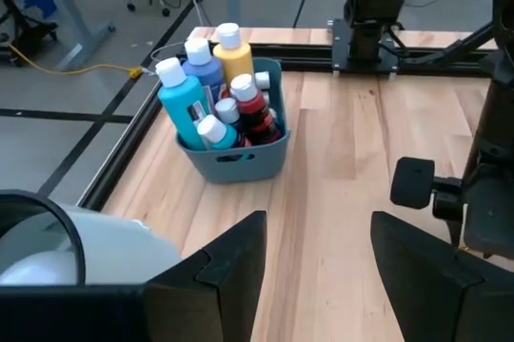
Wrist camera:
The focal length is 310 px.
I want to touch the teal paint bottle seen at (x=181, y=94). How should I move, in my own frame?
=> Move the gripper 0.134 metres to the left, 0.022 metres up and 0.252 metres forward.
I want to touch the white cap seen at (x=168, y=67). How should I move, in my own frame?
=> Move the gripper 0.146 metres to the left, 0.050 metres up and 0.255 metres forward.
